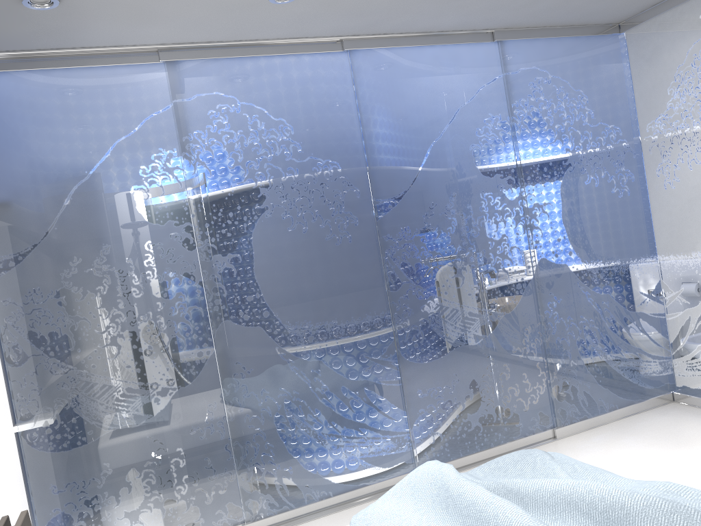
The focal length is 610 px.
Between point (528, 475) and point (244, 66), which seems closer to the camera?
point (528, 475)

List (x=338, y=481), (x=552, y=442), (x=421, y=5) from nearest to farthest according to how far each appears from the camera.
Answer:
1. (x=421, y=5)
2. (x=338, y=481)
3. (x=552, y=442)

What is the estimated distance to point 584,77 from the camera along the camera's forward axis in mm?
4207

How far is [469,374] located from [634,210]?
173 centimetres

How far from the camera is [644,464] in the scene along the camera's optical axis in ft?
11.5

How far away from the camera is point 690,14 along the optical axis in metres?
3.79

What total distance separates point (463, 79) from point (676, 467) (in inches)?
103

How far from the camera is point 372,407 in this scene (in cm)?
368

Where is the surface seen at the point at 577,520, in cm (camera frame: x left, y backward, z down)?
(-77, -205, 87)

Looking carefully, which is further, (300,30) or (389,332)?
(389,332)

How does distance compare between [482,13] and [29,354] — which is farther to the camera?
[482,13]

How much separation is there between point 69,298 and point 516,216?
275 centimetres

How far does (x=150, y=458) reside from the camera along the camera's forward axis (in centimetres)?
327

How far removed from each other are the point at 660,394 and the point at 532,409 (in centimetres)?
108

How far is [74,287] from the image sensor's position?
10.4 feet

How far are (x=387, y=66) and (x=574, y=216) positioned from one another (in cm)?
163

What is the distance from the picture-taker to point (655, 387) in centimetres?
437

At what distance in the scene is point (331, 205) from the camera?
3617 millimetres

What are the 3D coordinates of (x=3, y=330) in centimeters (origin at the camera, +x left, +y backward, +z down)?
(174, -304, 34)

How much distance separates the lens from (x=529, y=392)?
13.2 ft

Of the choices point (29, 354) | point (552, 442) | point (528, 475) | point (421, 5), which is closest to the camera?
point (528, 475)

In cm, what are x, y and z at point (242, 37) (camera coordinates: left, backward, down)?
(59, -335, -124)

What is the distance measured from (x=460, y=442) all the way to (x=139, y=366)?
2.01m
